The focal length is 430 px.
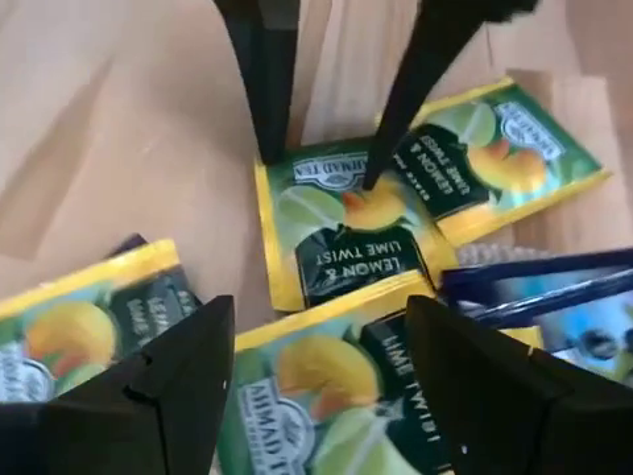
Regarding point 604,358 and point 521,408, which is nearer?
point 521,408

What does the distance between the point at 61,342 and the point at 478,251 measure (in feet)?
0.481

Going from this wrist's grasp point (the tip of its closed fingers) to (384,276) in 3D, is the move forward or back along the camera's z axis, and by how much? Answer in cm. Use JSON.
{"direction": "forward", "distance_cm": 4.0}

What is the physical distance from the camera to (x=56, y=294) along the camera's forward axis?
0.143 meters

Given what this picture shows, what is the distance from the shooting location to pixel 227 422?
0.126 meters

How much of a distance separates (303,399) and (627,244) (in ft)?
0.442

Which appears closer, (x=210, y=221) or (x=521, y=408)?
(x=521, y=408)

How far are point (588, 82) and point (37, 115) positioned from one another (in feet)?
0.849

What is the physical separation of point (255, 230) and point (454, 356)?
101 mm

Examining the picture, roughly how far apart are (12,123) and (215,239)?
120 mm

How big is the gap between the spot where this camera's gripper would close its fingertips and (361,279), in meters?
0.042

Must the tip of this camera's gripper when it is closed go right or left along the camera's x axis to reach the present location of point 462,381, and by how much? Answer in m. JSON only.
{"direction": "right", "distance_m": 0.024}

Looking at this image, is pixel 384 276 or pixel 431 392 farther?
pixel 384 276

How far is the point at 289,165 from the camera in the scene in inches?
6.92

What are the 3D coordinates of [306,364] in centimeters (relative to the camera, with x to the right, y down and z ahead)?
(-0.3, 3.9, 13.2)

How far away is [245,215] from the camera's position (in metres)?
0.170

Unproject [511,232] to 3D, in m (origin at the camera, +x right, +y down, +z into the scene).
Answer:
(0.073, -0.002, 0.166)

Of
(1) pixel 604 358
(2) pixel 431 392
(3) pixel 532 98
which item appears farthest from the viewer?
(3) pixel 532 98

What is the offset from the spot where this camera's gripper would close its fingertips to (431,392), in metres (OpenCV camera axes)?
(0.022, 0.015, -0.016)

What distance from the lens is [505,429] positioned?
6.9 centimetres

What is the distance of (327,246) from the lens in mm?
157

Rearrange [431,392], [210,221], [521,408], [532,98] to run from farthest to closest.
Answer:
1. [532,98]
2. [210,221]
3. [431,392]
4. [521,408]

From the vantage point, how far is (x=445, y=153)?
0.589 feet

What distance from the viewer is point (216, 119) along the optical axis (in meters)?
0.193

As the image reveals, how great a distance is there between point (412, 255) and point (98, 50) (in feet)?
0.618

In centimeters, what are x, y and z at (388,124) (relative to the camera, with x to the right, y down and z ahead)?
(2.5, -4.0, 15.2)

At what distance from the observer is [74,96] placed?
198 mm
